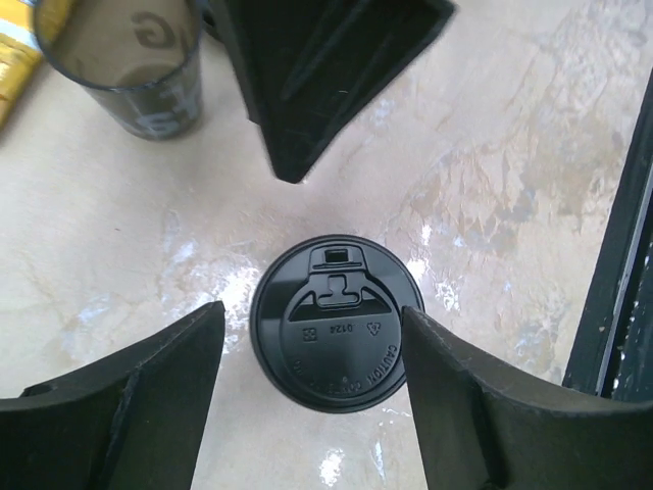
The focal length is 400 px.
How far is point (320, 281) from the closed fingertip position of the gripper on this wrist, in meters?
0.04

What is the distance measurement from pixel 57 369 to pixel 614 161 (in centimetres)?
48.9

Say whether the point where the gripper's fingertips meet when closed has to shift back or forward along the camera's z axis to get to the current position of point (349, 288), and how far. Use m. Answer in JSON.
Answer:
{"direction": "forward", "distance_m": 0.045}

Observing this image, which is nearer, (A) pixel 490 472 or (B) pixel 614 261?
(A) pixel 490 472

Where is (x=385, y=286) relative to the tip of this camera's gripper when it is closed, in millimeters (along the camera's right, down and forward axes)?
(34, -6, 47)

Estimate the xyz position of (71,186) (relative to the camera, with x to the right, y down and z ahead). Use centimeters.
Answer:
(-19.0, -4.5, 28.6)

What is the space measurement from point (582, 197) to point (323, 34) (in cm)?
33.4

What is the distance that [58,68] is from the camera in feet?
0.68

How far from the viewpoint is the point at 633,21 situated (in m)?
0.41

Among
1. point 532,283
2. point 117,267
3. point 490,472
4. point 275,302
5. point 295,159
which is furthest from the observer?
point 532,283

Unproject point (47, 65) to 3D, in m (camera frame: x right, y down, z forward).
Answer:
(-0.218, -0.139, 0.300)

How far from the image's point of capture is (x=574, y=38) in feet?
1.29

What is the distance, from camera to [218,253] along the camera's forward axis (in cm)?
29.3

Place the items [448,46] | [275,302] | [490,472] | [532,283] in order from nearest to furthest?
1. [490,472]
2. [275,302]
3. [532,283]
4. [448,46]

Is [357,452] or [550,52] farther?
[550,52]

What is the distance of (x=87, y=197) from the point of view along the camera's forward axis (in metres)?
0.29

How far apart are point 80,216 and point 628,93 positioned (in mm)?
503

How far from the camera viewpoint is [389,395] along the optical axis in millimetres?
188

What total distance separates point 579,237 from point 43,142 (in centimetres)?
43.9

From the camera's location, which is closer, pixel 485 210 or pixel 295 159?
pixel 295 159

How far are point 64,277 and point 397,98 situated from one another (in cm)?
29.4

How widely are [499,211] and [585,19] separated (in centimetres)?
23.8

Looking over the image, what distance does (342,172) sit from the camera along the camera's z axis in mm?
322

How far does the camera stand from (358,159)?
327 millimetres

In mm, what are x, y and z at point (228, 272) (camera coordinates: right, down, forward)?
(-77, 17, 292)

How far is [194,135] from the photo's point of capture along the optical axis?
0.31m

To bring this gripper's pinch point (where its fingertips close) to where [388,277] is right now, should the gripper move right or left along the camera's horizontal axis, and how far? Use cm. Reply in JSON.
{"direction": "right", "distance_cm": 3.5}
